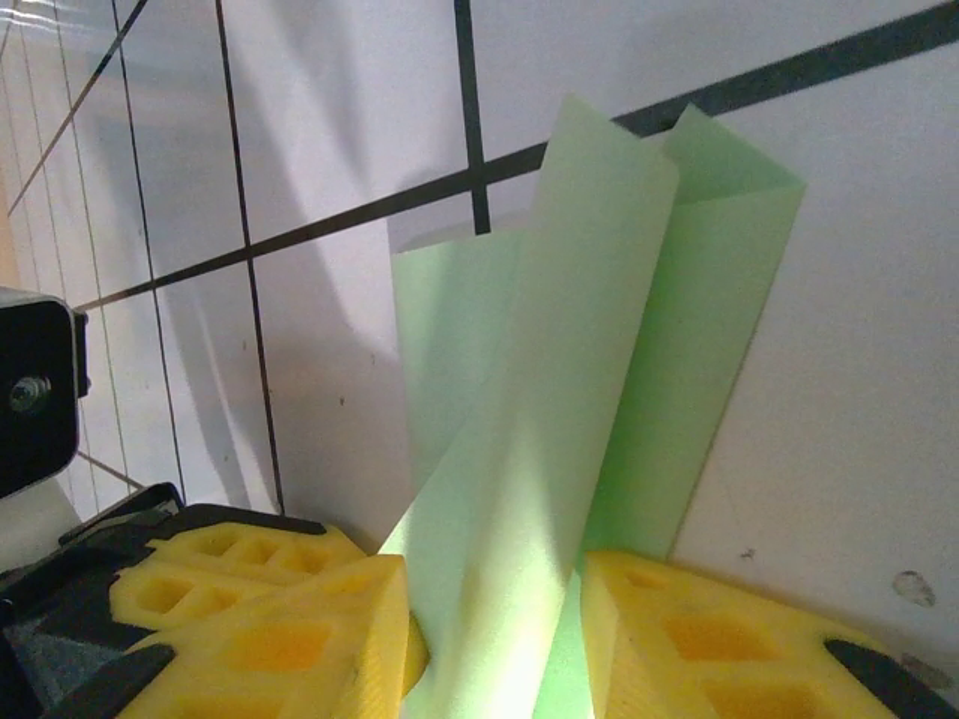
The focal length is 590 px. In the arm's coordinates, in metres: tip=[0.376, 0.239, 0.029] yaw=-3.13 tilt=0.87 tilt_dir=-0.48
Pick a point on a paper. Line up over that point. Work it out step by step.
Paper: at (600, 345)
Spot straight below the gripper: (492, 583)
Gap right in the image ≈ 0.017 m
Gap up in the image ≈ 0.038 m
Image right, in the arm's axes = (cos(yaw), sin(yaw)) = (cos(-3.13), sin(-3.13)) = (-1.000, -0.012)
Image up, in the arm's axes = (-sin(yaw), cos(yaw)) = (0.012, -1.000)
Move = gap right × image right + gap up × image up = 0.017 × (-1.000, -0.012) + 0.038 × (0.012, -1.000) = (-0.017, -0.038) m
New position = tip + move = (0.376, 0.239) + (-0.017, -0.038) = (0.359, 0.201) m
Length of the move = √((-0.017)² + (-0.038)²) = 0.042 m
Lined up before the move (within 0.02 m)? 0.042 ≥ 0.02, so no
